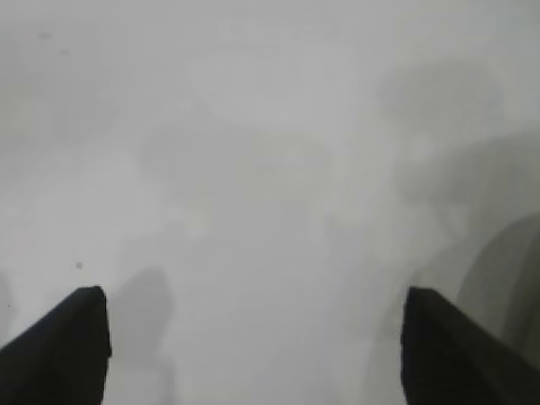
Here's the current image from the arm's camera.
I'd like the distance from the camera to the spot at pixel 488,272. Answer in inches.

13.6 inches

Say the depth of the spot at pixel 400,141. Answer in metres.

0.337 metres

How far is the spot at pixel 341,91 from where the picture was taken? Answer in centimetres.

32.6 centimetres

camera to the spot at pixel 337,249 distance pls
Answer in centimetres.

30.4 centimetres

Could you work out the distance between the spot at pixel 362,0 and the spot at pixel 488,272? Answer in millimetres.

176 millimetres

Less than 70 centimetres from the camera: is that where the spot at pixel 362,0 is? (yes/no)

Yes

